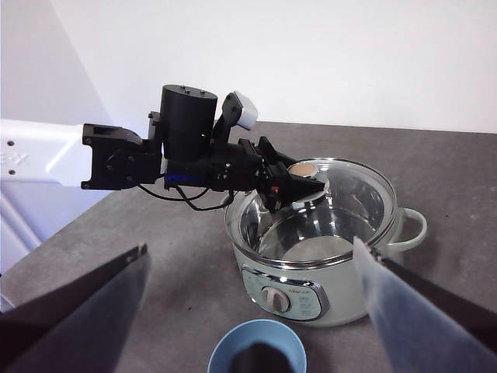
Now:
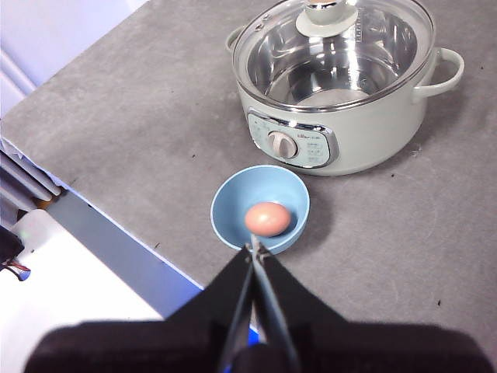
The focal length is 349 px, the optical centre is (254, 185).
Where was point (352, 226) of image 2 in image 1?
out of view
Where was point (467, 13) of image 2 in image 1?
[425, 168]
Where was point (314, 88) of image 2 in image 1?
[301, 238]
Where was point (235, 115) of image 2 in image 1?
[229, 264]
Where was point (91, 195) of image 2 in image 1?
hidden
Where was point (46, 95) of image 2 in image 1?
[50, 251]
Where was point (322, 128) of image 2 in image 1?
[311, 283]
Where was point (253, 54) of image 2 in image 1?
[243, 214]
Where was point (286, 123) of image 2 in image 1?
[278, 279]
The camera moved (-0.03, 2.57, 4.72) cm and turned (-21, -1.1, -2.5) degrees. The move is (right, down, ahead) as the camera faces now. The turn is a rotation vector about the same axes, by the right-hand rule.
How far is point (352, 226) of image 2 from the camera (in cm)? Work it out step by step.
In image 1: out of view, so can't triangulate
Depth by eye ≈ 43.1 cm
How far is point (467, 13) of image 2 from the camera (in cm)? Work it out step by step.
In image 1: (425, 168)
Lens distortion: small
With the camera's turn undone = (425, 168) rotated by (21, 1.1, 2.5) degrees = (453, 39)
Parallax in y = 39 - 13 = 26 px
Pixels from centre = 39 - 185 = -146 px
Depth = (focal length · move down - pixels from centre · move ahead) / parallax = (349 · 2.57 - (-146) · 4.72) / 26 = (896.93 - (-689.12)) / 26 = 1586.05 / 26 = 61.0 cm
